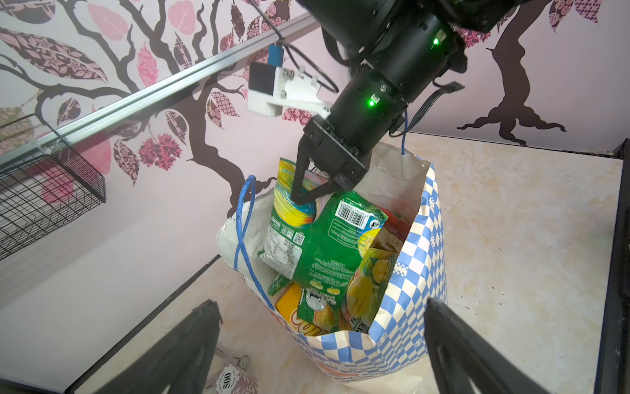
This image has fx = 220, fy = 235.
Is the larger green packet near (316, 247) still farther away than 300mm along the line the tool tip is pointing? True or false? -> False
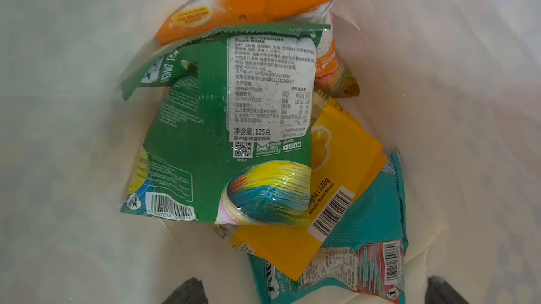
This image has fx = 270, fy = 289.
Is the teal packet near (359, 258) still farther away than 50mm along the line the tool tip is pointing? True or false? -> True
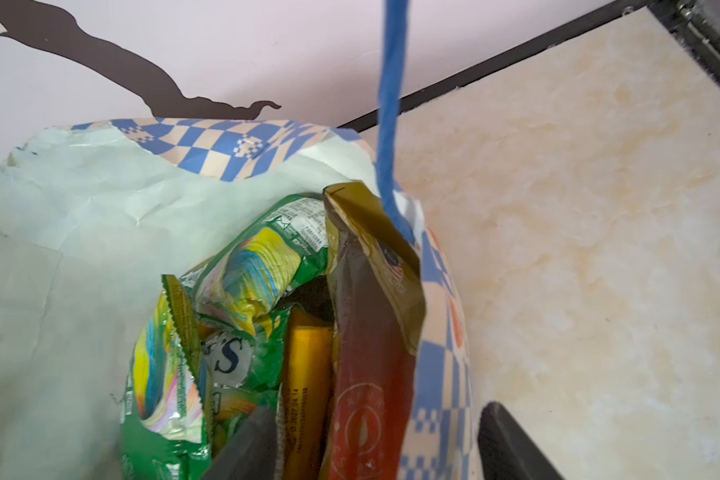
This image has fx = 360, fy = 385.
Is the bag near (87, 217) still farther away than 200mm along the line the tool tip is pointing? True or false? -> False
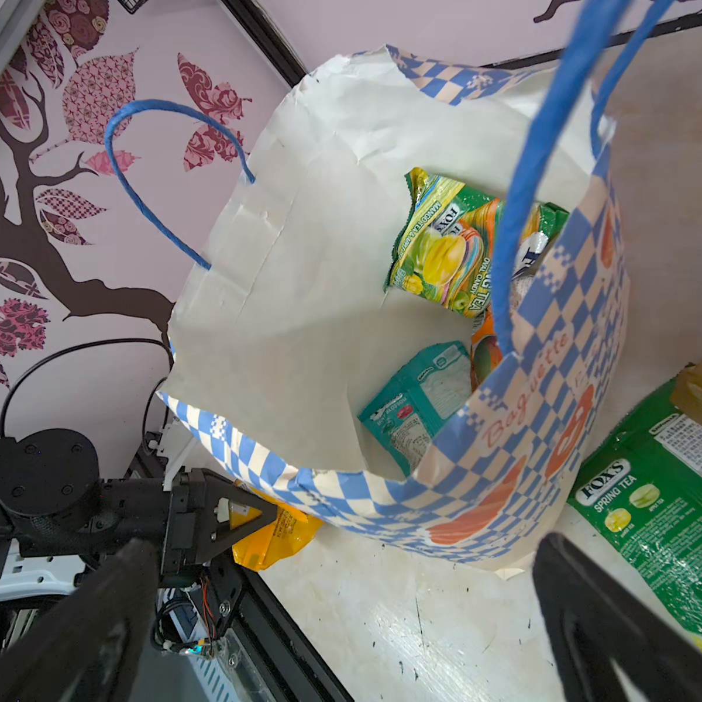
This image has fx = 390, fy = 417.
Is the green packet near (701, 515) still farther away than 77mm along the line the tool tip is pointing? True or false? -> True
